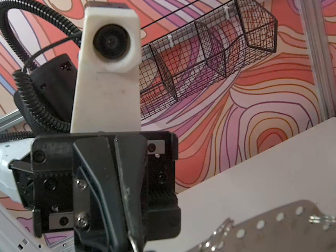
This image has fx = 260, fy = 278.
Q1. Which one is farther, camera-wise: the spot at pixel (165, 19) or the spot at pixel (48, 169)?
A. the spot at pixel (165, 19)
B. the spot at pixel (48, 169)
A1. A

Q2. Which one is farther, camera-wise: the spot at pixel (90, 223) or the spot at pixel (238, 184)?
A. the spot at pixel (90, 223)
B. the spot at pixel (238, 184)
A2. B

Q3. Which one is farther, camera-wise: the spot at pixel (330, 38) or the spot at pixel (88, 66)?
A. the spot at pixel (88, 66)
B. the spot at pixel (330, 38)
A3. B

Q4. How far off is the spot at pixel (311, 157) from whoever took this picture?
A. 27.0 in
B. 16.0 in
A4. A

